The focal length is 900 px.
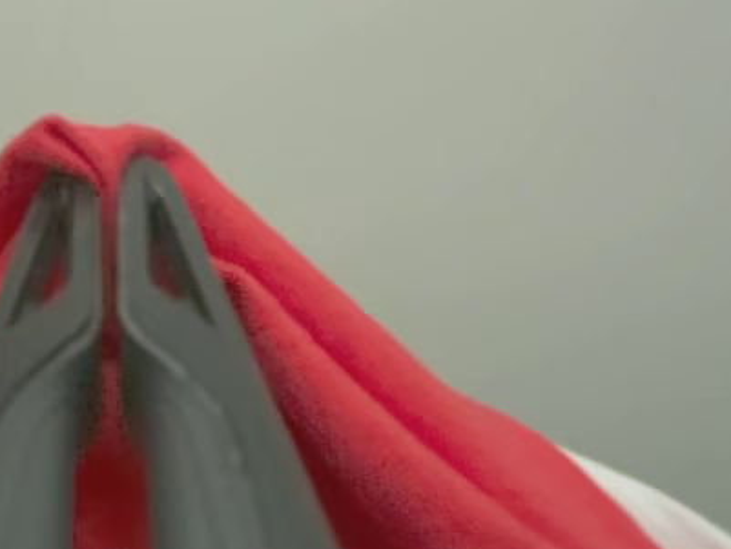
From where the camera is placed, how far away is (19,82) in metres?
0.812

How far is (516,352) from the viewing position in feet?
2.651

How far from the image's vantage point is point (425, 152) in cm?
75.4

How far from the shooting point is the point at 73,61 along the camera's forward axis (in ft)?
2.587

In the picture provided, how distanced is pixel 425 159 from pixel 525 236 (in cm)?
9.7

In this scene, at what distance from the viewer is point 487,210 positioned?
2.505 feet

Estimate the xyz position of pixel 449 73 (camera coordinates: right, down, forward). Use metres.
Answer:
(0.065, -0.157, 0.725)

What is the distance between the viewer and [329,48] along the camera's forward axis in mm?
736

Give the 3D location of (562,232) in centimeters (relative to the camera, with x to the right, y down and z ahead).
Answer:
(14.7, -3.5, 75.8)

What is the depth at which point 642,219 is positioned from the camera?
74.0 centimetres

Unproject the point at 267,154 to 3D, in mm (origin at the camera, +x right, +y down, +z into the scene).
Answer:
(-85, -103, 786)

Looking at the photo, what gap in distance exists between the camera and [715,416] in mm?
790

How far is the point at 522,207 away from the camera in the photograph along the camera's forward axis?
75.7 centimetres
